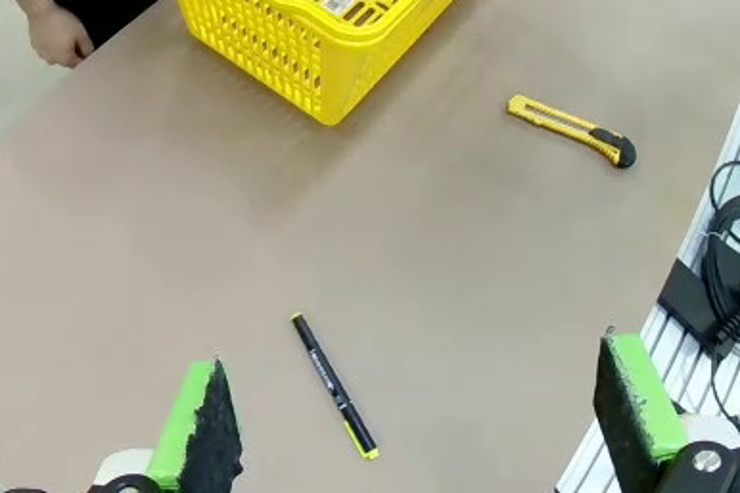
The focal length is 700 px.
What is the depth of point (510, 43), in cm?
75.5
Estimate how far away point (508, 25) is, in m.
0.767
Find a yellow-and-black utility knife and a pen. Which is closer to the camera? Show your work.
Yellow-and-black utility knife: at (610, 144), depth ≈ 69.1 cm
Pen: at (359, 432), depth ≈ 52.3 cm
Depths: 52.3 < 69.1
Closer: pen
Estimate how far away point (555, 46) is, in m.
0.763
